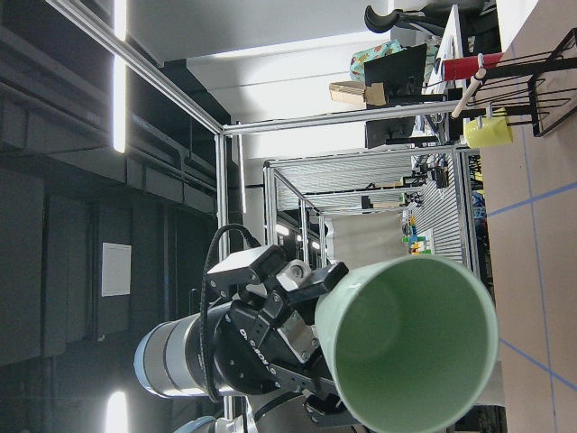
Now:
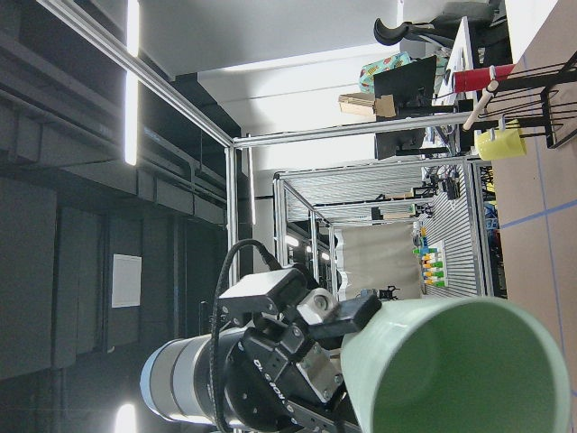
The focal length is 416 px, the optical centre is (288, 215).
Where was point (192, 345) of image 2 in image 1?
[183, 323]
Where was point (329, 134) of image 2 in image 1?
[319, 122]
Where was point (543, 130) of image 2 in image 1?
[529, 118]
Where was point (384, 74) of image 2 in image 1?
[375, 62]
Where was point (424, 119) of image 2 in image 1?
[413, 107]
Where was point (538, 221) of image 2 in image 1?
[524, 208]
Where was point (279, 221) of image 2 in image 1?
[270, 210]
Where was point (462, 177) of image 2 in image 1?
[451, 166]
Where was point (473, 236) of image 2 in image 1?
[461, 225]
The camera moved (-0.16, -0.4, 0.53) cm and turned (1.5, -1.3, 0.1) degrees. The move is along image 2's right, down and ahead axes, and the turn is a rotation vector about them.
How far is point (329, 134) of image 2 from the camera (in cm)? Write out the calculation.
In image 1: (319, 122)
Lens distortion: small
Corrected for the turn = (319, 122) rotated by (-1.5, 1.3, -0.1) degrees = (328, 133)
Shift in x = 328 - 329 = -1 px, too small to triangulate
Estimated depth ≈ 151.3 cm
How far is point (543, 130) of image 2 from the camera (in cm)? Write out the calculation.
In image 1: (529, 118)
Lens distortion: small
Corrected for the turn = (529, 118) rotated by (-1.5, 1.3, -0.1) degrees = (540, 128)
Shift in x = 540 - 543 = -3 px, too small to triangulate
Estimated depth ≈ 95.5 cm
